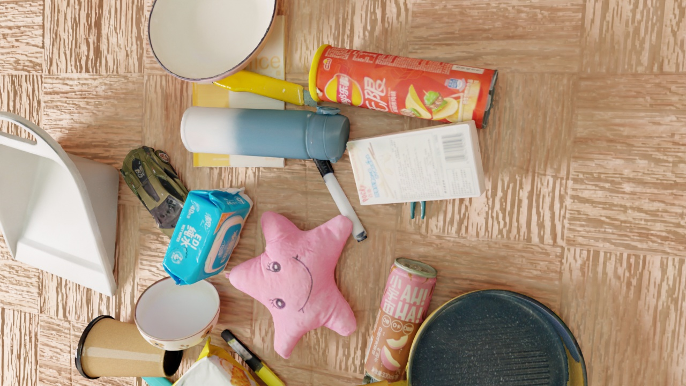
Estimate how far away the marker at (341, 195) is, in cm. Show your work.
Edges: (320, 160), (362, 240)
Real size across the line of sight ≈ 12.0 cm
Size in the image = sqrt((362 - 320)^2 + (240 - 160)^2) = 90 px
Focal length ≈ 490 px
Depth = focal length * real size / size in the image = 490 * 12.0 / 90 = 65.3 cm
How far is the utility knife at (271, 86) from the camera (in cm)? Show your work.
Edges: (214, 82), (317, 104)
Real size across the line of sight ≈ 14.2 cm
Size in the image = sqrt((317 - 214)^2 + (104 - 82)^2) = 105 px
Depth = focal length * real size / size in the image = 490 * 14.2 / 105 = 66.3 cm
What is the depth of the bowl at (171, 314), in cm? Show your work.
Edges: (133, 313), (219, 313)
Real size across the line of sight ≈ 12.1 cm
Size in the image = 219 - 133 = 86 px
Depth = focal length * real size / size in the image = 490 * 12.1 / 86 = 68.9 cm
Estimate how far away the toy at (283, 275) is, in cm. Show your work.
Edges: (283, 216), (283, 358)
Real size across the line of sight ≈ 18.7 cm
Size in the image = 358 - 216 = 142 px
Depth = focal length * real size / size in the image = 490 * 18.7 / 142 = 64.5 cm
